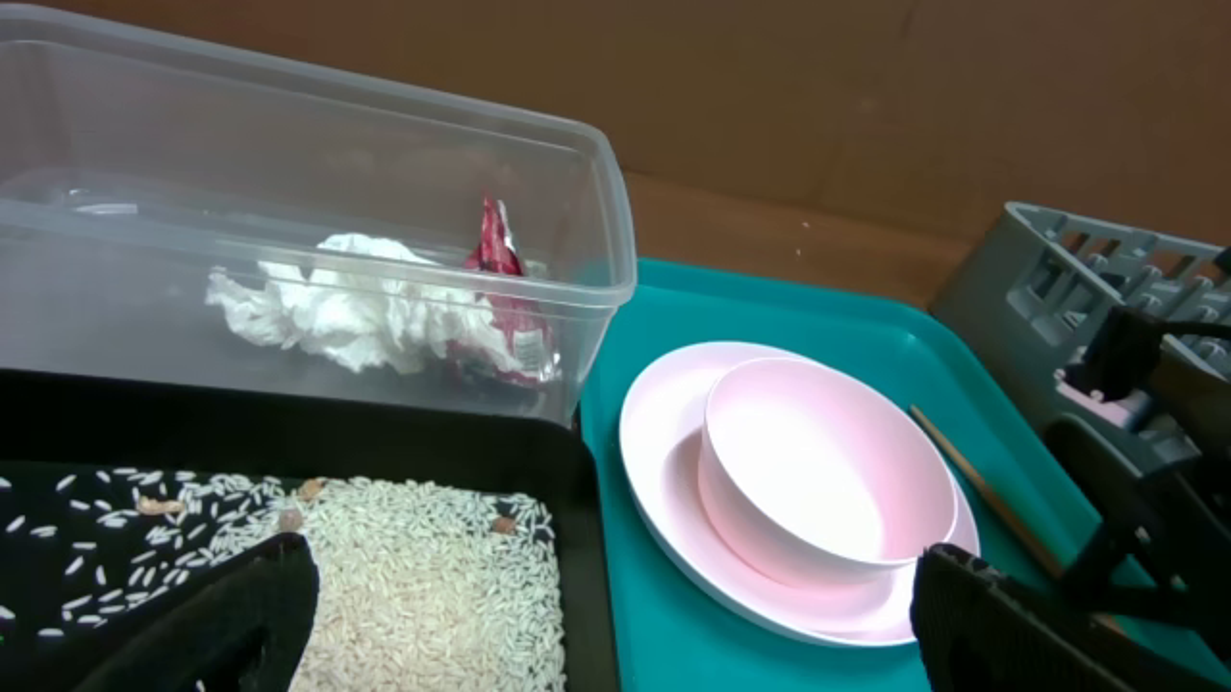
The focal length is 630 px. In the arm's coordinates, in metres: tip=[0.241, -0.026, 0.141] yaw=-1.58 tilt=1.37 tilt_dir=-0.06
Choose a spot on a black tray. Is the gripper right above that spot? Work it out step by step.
Black tray: at (100, 421)
Where the gripper would land: below the picture
Offset right in the picture ~ -0.168 m
Offset up in the picture ~ 0.113 m
Picture right, in the arm's axes = (cos(yaw), sin(yaw)) = (cos(-1.58), sin(-1.58)) = (-0.009, -1.000)
Picture up, in the arm's axes = (-sin(yaw), cos(yaw)) = (1.000, -0.009)
Move = offset right * picture right + offset up * picture up = -0.168 * (-0.009, -1.000) + 0.113 * (1.000, -0.009) = (0.115, 0.167) m
Goal = tip + move = (0.241, -0.026) + (0.115, 0.167) = (0.356, 0.141) m
Distance to move = sqrt(0.115**2 + 0.167**2) = 0.203 m
Lined up (within 0.02 m)? 0.203 >= 0.02, so no
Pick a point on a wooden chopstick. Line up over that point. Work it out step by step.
Wooden chopstick: at (1028, 539)
Where the gripper would land: below the picture
Offset right in the picture ~ 0.275 m
Offset up in the picture ~ 0.153 m
Picture right, in the arm's axes = (cos(yaw), sin(yaw)) = (cos(-1.58), sin(-1.58)) = (-0.009, -1.000)
Picture up, in the arm's axes = (-sin(yaw), cos(yaw)) = (1.000, -0.009)
Move = offset right * picture right + offset up * picture up = 0.275 * (-0.009, -1.000) + 0.153 * (1.000, -0.009) = (0.151, -0.276) m
Goal = tip + move = (0.241, -0.026) + (0.151, -0.276) = (0.392, -0.302) m
Distance to move = sqrt(0.151**2 + (-0.276)**2) = 0.315 m
Lined up to begin with (within 0.02 m)? 0.315 >= 0.02, so no
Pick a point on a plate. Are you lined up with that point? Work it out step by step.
Plate: at (843, 614)
Where the gripper would land: below the picture
Offset right in the picture ~ 0.142 m
Offset up in the picture ~ 0.089 m
Picture right, in the arm's axes = (cos(yaw), sin(yaw)) = (cos(-1.58), sin(-1.58)) = (-0.009, -1.000)
Picture up, in the arm's axes = (-sin(yaw), cos(yaw)) = (1.000, -0.009)
Move = offset right * picture right + offset up * picture up = 0.142 * (-0.009, -1.000) + 0.089 * (1.000, -0.009) = (0.088, -0.143) m
Goal = tip + move = (0.241, -0.026) + (0.088, -0.143) = (0.329, -0.169) m
Distance to move = sqrt(0.088**2 + (-0.143)**2) = 0.168 m
Lined up (within 0.02 m)? 0.168 >= 0.02, so no
